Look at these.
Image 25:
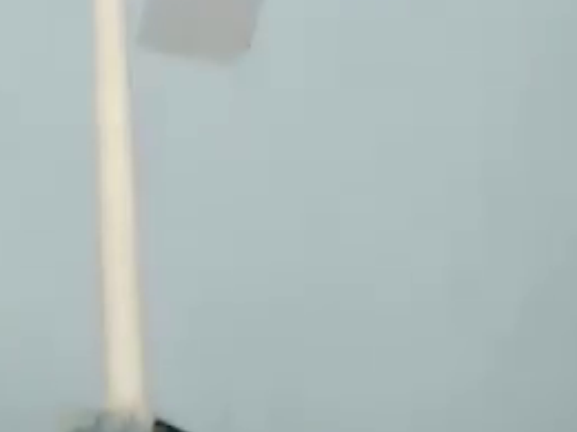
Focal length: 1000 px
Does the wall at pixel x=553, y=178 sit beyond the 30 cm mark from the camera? yes
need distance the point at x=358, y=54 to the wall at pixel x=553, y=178 ~15.9 cm
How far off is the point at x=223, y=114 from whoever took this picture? ~49.5 cm
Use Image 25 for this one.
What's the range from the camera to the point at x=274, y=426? ~58.9 cm
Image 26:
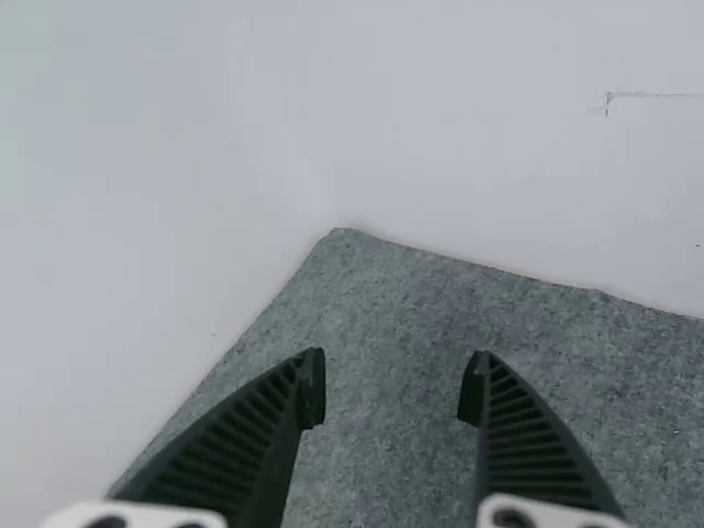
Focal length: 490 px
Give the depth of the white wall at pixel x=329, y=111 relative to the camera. ~45.2 cm
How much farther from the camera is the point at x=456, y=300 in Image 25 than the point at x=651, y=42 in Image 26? 34.7 cm
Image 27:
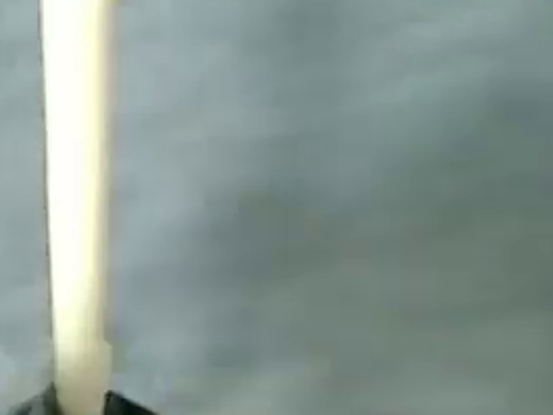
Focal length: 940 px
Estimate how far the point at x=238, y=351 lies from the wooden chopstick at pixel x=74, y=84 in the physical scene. ~8.1 cm
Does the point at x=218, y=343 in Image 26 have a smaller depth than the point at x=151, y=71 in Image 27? no
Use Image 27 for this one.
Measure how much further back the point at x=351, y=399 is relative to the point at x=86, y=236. ~6.7 cm
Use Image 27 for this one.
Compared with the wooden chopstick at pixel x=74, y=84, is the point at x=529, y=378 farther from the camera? yes
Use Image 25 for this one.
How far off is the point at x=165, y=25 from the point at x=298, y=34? ~6.8 cm
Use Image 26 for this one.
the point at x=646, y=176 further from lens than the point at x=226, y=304 no
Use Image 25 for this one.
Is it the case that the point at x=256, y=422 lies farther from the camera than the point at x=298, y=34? yes
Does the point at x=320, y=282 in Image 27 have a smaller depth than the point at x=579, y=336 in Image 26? yes
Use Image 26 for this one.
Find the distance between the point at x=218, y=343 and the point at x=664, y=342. ~38.9 cm
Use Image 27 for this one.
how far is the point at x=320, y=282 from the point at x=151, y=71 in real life ~4.6 cm
